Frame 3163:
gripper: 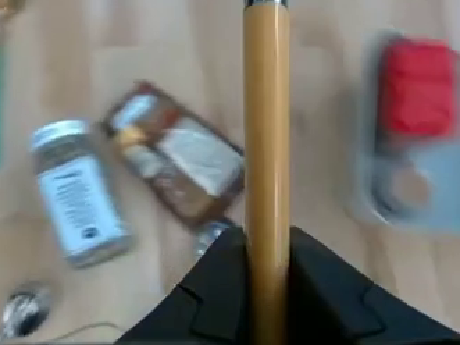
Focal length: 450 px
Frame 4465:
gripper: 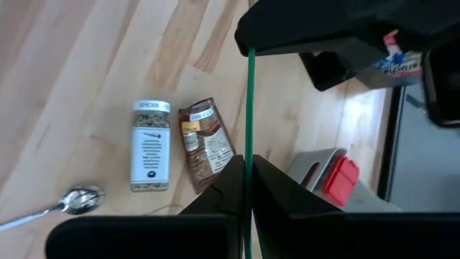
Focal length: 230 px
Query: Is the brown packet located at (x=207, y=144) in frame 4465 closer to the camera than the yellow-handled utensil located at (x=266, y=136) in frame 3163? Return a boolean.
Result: false
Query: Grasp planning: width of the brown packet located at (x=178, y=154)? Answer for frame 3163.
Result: 7.1 cm
